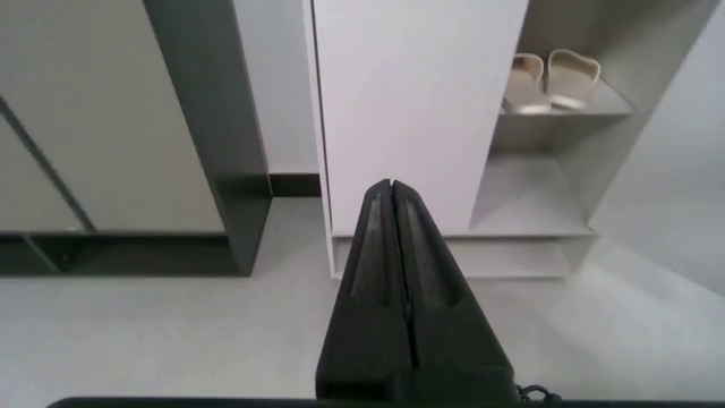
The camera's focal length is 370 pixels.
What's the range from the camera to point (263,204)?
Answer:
85.6 cm
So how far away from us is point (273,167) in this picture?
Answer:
89.5 cm
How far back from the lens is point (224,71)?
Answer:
62.7 cm
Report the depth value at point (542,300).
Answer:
73.3 cm
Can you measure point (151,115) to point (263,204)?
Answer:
37.2 cm
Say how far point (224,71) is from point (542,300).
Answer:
71.5 cm
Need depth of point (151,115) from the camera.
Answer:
50.9 cm
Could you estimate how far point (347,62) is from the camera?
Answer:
45.8 cm
